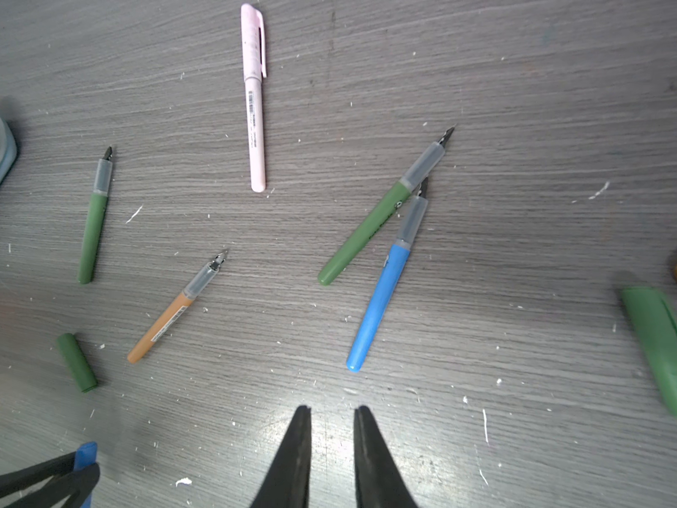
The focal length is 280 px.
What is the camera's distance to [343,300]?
19.4 cm

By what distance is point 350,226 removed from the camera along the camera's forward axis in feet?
0.645

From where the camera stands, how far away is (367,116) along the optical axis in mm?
198

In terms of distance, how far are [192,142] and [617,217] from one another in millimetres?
298

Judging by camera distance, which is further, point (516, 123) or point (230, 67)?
point (230, 67)

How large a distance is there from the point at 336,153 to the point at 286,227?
6.2 cm

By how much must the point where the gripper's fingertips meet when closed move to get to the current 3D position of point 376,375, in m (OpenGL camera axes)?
(0.024, -0.022, -0.089)

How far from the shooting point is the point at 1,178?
1.039 feet

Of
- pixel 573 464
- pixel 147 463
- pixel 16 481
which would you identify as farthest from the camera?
pixel 147 463

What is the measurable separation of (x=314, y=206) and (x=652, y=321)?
19.1 centimetres

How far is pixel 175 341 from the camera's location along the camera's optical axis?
9.28 inches

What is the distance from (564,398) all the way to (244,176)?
246 mm

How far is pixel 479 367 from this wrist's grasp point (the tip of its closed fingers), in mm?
109

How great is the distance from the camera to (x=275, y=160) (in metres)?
0.218

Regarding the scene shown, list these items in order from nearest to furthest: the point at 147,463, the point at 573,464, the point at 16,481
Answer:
the point at 573,464 → the point at 16,481 → the point at 147,463

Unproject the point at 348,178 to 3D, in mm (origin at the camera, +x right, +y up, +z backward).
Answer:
(7, 49, -199)

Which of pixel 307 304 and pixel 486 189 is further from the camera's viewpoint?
pixel 307 304

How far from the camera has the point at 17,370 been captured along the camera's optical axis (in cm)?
29.7

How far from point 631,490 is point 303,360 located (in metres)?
0.186

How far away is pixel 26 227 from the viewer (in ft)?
1.012

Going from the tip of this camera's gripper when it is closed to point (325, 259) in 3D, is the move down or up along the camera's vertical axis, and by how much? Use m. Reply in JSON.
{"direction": "up", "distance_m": 0.048}

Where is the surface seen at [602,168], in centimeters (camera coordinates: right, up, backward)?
(14.3, 4.3, -15.5)

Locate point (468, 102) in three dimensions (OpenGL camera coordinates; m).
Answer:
(0.081, 0.088, -0.179)

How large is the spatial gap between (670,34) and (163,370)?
0.387 meters

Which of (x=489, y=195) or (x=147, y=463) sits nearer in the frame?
(x=489, y=195)

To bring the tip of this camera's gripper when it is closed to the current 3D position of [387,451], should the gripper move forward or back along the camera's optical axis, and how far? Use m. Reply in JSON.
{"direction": "back", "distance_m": 0.024}

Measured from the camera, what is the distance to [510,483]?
157mm
